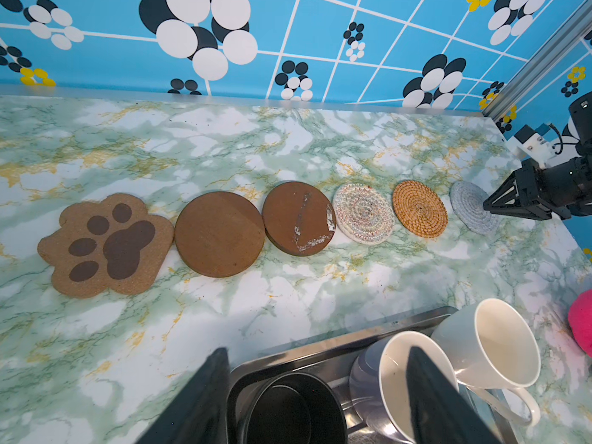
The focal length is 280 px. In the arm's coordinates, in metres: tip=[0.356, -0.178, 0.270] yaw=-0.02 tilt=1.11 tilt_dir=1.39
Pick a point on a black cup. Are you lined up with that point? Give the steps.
Black cup: pixel (288, 420)
Going straight down, the gripper lands at: (237, 397)
Gap right in the picture ≈ 0.052 m
Gap up in the picture ≈ -0.019 m
Picture right, in the arm's axes = (cos(yaw), sin(yaw)) = (cos(-0.02), sin(-0.02)) = (1.000, -0.020)
Picture up, in the arm's axes = (-sin(yaw), cos(yaw)) = (0.020, 1.000)
Move = gap right × picture right + gap up × picture up = 0.052 × (1.000, -0.020) + (-0.019) × (0.020, 1.000) = (0.052, -0.020) m
Goal = tip + move = (0.356, -0.178) + (0.052, -0.020) = (0.408, -0.198) m
Length of the move = √(0.052² + (-0.020)²) = 0.056 m
Lined up (within 0.02 m)? 0.056 ≥ 0.02, so no
